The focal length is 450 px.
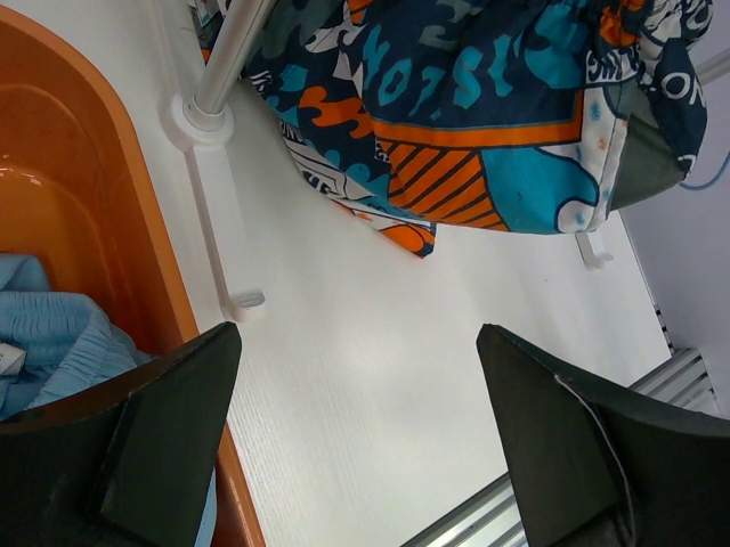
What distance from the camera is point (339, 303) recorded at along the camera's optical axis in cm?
44.4

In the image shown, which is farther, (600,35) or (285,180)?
(285,180)

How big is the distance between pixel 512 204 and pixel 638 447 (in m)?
0.187

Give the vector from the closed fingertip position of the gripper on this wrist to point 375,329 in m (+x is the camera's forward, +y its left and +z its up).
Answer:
(0.308, -0.011, -0.034)

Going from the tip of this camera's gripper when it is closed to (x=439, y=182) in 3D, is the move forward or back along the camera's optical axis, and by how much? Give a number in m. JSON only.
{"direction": "forward", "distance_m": 0.106}

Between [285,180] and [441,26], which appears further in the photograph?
[285,180]

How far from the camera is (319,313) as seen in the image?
16.95 inches

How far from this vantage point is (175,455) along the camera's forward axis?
99 mm

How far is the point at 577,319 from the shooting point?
62.3 cm

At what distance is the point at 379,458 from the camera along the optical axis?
428mm

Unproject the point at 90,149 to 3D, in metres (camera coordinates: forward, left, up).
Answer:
(0.260, 0.163, 0.076)

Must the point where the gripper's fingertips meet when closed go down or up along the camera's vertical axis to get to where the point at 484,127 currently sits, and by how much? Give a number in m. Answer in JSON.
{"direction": "up", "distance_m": 0.097}

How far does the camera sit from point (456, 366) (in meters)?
0.499

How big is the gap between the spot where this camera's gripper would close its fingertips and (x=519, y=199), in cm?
13.2

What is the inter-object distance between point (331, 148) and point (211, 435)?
0.861 feet

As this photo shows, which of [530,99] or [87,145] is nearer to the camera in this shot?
[530,99]

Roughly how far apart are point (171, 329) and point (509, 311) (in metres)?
0.432

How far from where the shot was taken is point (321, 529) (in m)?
0.386

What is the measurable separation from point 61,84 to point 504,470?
0.524 m

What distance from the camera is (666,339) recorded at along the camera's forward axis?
743 millimetres

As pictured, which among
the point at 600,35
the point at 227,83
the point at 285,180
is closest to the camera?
the point at 600,35

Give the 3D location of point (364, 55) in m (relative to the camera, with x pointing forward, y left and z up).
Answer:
(0.264, 0.001, 0.133)

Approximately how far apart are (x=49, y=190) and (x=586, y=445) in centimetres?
37.7

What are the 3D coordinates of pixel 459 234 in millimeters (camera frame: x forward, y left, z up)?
(545, -113, 53)

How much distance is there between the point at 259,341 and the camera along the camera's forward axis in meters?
0.396

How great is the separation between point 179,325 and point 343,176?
0.727 ft

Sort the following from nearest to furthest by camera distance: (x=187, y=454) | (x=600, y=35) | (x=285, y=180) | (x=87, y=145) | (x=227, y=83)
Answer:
(x=187, y=454) < (x=600, y=35) < (x=87, y=145) < (x=227, y=83) < (x=285, y=180)
